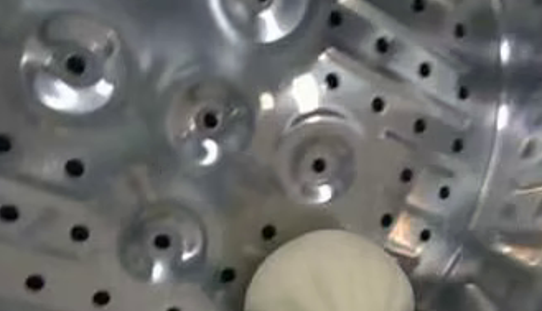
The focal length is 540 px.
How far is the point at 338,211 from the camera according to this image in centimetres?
23.6

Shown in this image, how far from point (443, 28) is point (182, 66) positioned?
117 mm

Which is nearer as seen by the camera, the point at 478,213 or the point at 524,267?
the point at 524,267

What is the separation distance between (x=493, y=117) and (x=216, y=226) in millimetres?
140

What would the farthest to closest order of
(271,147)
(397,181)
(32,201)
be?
(397,181) > (271,147) > (32,201)

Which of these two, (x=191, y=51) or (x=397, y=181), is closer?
(x=191, y=51)

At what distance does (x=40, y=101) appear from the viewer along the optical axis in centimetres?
19.3

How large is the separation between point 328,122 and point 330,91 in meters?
0.01

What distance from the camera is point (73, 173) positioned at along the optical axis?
0.20 m

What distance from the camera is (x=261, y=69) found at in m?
0.22

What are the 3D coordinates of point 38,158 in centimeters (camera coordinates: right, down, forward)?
(-8.1, 0.2, 19.7)

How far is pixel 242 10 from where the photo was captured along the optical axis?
0.688 feet

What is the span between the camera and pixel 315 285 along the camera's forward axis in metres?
0.22

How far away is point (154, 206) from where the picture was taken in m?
0.21

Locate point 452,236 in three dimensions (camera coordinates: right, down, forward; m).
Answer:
(0.089, 0.039, 0.258)

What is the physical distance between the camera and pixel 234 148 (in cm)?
21.8

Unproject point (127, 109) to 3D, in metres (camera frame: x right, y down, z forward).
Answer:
(-0.052, -0.016, 0.203)

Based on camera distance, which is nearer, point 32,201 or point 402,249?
point 32,201

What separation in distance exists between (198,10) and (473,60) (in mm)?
128

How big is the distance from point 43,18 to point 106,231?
0.254 feet

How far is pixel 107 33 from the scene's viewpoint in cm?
19.6

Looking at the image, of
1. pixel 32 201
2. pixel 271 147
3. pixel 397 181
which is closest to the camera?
pixel 32 201
